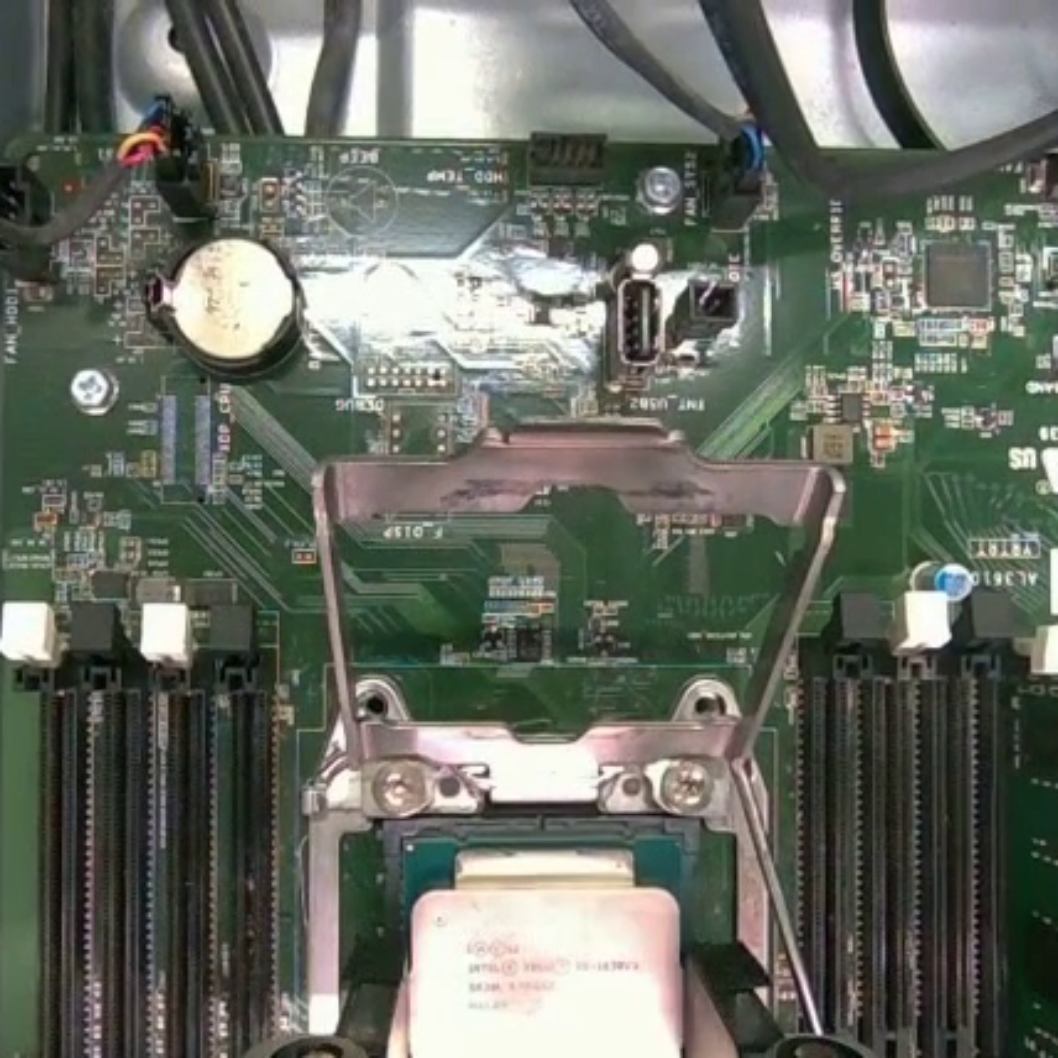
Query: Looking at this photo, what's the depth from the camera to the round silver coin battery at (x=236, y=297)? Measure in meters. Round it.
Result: Around 0.16 meters
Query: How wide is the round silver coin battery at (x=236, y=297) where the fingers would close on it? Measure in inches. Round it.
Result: Around 1 inch
